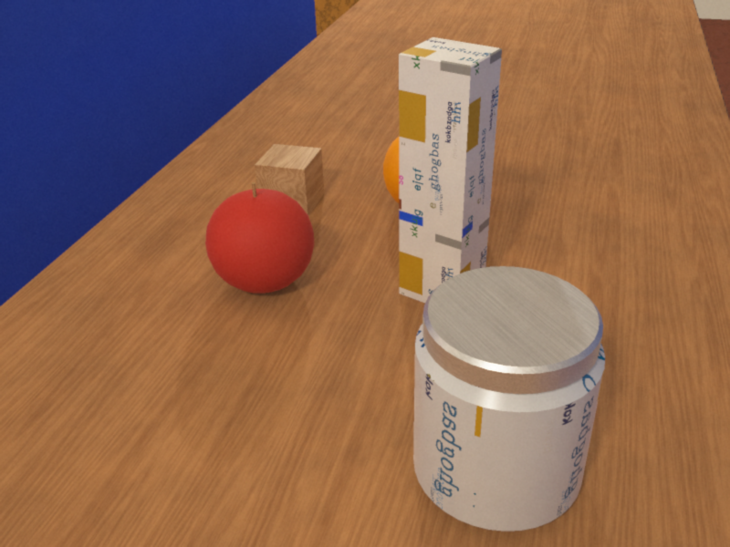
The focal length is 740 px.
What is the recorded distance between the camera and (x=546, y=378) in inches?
12.03

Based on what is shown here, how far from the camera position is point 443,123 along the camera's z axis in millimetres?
438

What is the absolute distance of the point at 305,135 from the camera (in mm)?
772

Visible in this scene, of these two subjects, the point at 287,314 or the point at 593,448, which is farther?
the point at 287,314

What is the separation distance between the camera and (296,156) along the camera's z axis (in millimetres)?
624

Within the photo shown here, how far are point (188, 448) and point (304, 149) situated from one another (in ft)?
1.008

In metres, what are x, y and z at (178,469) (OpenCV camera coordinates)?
(-0.100, 0.105, 0.398)

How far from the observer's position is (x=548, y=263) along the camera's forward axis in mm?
556

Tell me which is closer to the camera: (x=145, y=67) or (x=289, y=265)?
(x=289, y=265)

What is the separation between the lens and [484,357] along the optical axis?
1.013 ft

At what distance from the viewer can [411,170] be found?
1.538ft

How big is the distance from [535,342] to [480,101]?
17.5 centimetres

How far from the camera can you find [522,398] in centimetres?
31.1

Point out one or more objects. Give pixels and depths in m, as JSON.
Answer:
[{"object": "cube", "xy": [293, 173], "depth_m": 0.607}, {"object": "box", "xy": [444, 160], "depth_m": 0.450}, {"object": "jar", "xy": [505, 396], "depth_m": 0.312}]

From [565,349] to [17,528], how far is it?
0.279 meters

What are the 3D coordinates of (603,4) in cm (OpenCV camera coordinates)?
(37.9, -42.9, 118.3)

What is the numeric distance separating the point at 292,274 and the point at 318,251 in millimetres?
73

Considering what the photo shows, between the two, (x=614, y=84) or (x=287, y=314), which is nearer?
(x=287, y=314)
